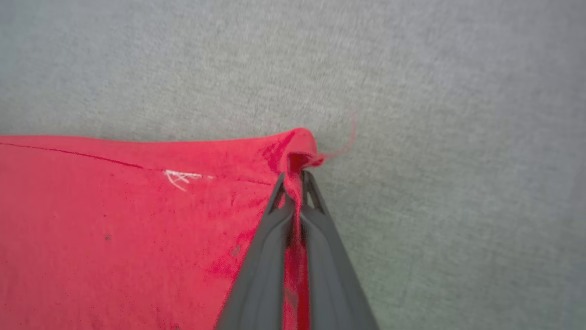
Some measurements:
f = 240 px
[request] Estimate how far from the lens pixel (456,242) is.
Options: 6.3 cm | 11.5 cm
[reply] 11.5 cm
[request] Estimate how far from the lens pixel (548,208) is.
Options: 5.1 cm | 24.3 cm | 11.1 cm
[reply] 11.1 cm
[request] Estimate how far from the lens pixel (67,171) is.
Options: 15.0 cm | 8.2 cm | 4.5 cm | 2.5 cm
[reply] 15.0 cm
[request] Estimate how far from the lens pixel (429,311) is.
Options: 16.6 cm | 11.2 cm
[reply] 11.2 cm
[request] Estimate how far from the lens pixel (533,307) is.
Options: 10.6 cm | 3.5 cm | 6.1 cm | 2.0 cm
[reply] 10.6 cm
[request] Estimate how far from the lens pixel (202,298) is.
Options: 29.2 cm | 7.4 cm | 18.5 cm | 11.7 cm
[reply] 11.7 cm
